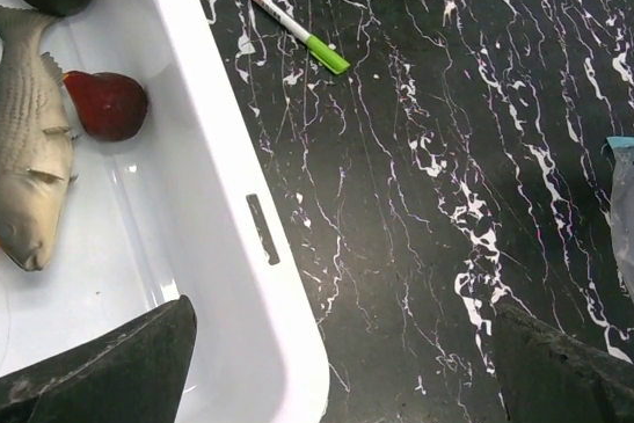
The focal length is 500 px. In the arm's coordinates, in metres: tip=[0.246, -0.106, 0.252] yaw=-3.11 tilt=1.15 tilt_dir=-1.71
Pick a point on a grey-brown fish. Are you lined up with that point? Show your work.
Grey-brown fish: pixel (9, 137)
Going straight down, the gripper lands at: (273, 336)
Error right in the picture ≈ -0.153 m
Error up in the picture ≈ 0.130 m
Picture right, in the arm's axes = (cos(yaw), sin(yaw)) = (cos(-3.11), sin(-3.11)) = (-1.000, -0.032)
Picture up, in the arm's axes = (-sin(yaw), cos(yaw)) = (0.032, -1.000)
Move = error right · picture right + error up · picture up = -0.153 · (-1.000, -0.032) + 0.130 · (0.032, -1.000) = (0.157, -0.125) m
New position = tip + move = (0.246, -0.106) + (0.157, -0.125) = (0.403, -0.231) m
Distance to move = √(0.157² + (-0.125)²) = 0.201 m
Lined up (within 0.02 m)? 0.201 ≥ 0.02, so no
